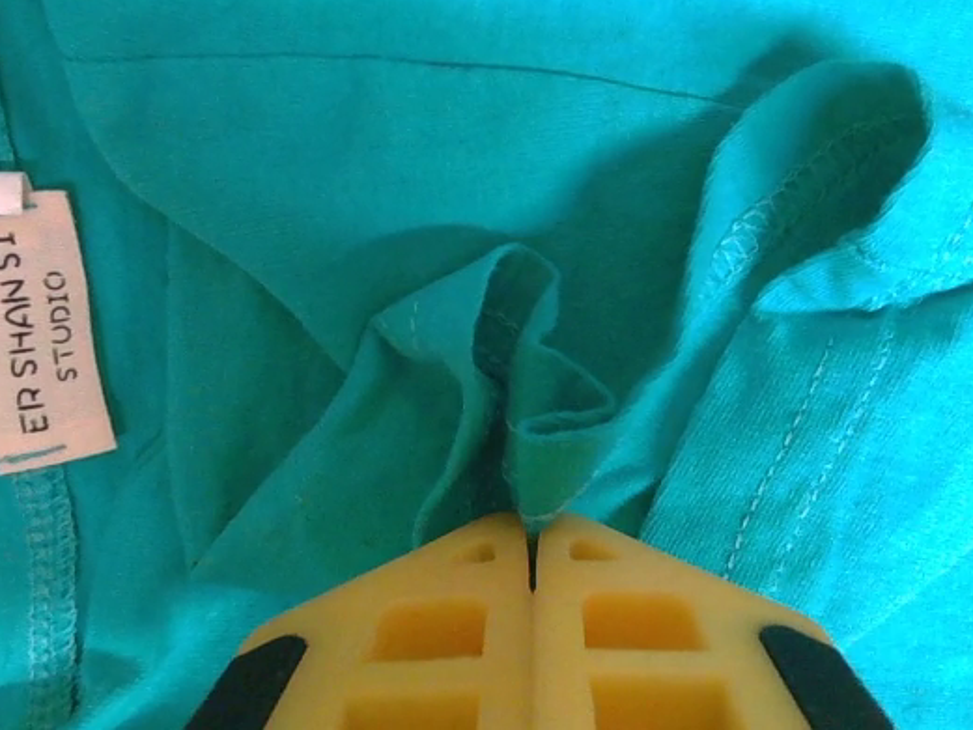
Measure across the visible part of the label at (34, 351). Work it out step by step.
Actual size ≈ 3.6 cm
Edge pixels: (6, 217), (59, 463)
Apparent size = √((59 - 6)² + (463 - 217)²) = 252 px
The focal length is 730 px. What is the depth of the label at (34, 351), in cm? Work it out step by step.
Distance = focal length × actual size / apparent size = 730 × 3.6 / 252 = 10.4 cm
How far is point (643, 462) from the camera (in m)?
0.110
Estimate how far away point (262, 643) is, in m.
0.063
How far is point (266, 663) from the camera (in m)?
0.060
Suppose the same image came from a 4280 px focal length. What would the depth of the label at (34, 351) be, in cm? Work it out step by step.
Distance = focal length × actual size / apparent size = 4280 × 3.6 / 252 = 61.1 cm
